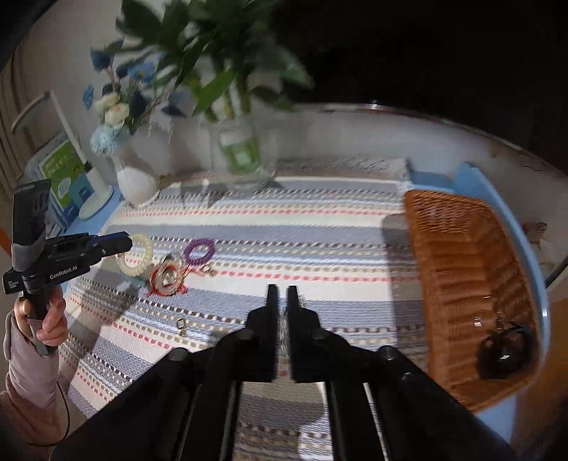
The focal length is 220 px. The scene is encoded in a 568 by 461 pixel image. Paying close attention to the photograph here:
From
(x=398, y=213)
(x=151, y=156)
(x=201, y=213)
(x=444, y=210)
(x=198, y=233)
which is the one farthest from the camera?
(x=151, y=156)

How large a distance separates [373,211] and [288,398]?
11.94 inches

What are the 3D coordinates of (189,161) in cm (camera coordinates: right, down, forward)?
(-23.7, -19.0, 49.5)

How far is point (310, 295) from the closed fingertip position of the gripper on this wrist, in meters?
0.143

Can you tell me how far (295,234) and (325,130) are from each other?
229 mm

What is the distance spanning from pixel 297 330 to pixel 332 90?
11.64 inches

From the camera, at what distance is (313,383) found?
190 mm

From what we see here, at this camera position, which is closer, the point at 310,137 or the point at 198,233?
the point at 198,233

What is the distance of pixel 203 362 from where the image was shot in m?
0.066

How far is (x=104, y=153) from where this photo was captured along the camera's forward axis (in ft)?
1.025

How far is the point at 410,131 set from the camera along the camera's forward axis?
13.79 inches

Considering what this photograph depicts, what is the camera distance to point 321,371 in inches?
2.60

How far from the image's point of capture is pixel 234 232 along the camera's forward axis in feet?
1.151

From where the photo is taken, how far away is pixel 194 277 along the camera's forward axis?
0.300m

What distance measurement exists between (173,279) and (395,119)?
486mm

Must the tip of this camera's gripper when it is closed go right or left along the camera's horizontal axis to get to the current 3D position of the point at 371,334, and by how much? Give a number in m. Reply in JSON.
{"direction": "right", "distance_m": 0.100}

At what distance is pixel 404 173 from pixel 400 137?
7.7 centimetres

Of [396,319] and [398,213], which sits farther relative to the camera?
[398,213]

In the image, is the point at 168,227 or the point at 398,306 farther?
the point at 168,227

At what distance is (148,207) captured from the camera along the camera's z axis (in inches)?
17.43

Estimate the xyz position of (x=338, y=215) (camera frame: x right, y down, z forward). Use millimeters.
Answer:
(90, -33, 347)

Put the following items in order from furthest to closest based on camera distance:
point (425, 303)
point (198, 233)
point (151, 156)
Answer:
point (151, 156) > point (198, 233) > point (425, 303)

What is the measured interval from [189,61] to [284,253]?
319 mm

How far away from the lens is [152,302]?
0.277 meters

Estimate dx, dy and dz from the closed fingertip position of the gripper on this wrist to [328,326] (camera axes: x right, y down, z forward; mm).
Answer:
(52, 68, 104)

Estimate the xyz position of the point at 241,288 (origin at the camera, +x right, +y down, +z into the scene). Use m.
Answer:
(-0.056, 0.070, 0.281)

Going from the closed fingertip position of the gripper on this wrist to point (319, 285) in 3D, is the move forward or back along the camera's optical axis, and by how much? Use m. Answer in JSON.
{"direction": "forward", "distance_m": 0.141}
